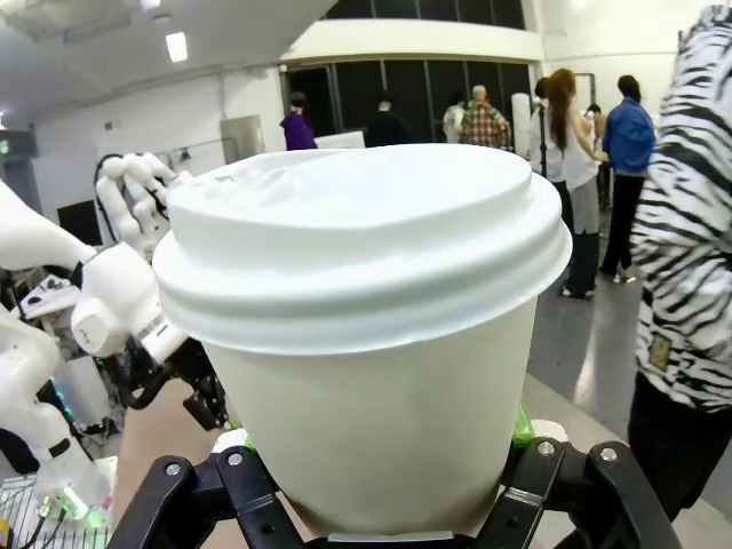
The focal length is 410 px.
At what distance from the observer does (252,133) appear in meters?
5.940

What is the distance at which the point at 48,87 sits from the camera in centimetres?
333.2

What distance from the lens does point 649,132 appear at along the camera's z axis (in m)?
2.468

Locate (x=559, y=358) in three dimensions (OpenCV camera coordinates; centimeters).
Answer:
(116.0, 45.1, 228.5)

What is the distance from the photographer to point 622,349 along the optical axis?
7.316 feet

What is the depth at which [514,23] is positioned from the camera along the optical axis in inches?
242.36

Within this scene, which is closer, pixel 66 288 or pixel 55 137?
pixel 66 288

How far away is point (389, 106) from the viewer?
14.147 ft

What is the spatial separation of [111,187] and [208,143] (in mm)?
4340

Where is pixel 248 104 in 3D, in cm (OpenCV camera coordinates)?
(-180.5, -274.5, 582.4)

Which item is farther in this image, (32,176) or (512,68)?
(512,68)

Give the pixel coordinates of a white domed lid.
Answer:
(355, 230)

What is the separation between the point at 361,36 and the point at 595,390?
5995mm

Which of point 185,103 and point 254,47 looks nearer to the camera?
point 254,47

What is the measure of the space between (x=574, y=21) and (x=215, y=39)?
5.386m

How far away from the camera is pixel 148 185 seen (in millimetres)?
2277

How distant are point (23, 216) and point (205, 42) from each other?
4.401 m

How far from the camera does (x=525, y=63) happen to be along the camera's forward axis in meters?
6.499

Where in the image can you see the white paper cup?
(367, 376)
